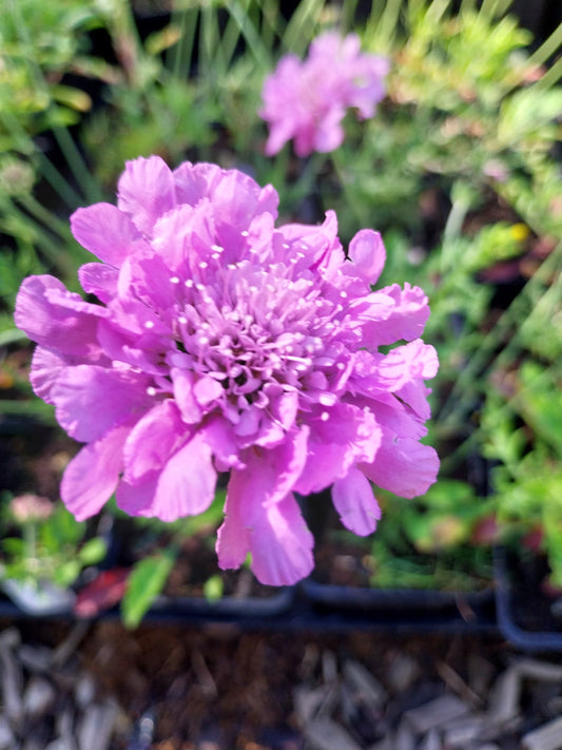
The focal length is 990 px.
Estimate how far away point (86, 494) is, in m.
0.113
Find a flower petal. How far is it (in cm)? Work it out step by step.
Pixel: (94, 475)
Endpoints: (72, 513), (122, 425)
Size in the image = sqrt((122 - 72)^2 + (513 - 425)^2) = 101 px
True size ≈ 1.2 cm
Depth = focal length * true size / size in the image = 990 * 1.2 / 101 = 11.8 cm
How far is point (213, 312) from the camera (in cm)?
12.1
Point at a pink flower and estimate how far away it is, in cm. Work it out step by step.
Pixel: (230, 365)
Endpoints: (72, 229), (423, 492)
Size in the image = sqrt((423 - 72)^2 + (492 - 229)^2) = 439 px
True size ≈ 5.3 cm
Depth = focal length * true size / size in the image = 990 * 5.3 / 439 = 12.0 cm
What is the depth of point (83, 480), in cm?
11.2
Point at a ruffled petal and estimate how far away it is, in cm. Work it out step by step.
Pixel: (259, 512)
Endpoints: (256, 574), (292, 434)
Size in the image = sqrt((292 - 256)^2 + (574 - 434)^2) = 145 px
True size ≈ 1.7 cm
Depth = focal length * true size / size in the image = 990 * 1.7 / 145 = 11.6 cm
